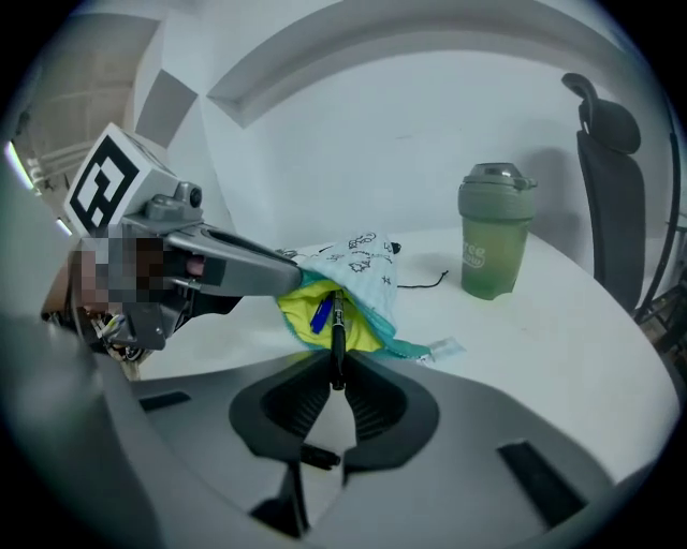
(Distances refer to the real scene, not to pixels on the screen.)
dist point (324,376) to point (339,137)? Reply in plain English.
The segment joining point (324,376) and point (339,137) has a length of 609 mm.
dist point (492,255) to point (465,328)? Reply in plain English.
The segment joining point (492,255) and point (465,328) has a length of 83 mm.
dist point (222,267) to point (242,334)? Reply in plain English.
The segment joining point (222,267) and point (242,334) has a length of 186 mm.
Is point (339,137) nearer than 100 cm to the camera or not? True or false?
True.
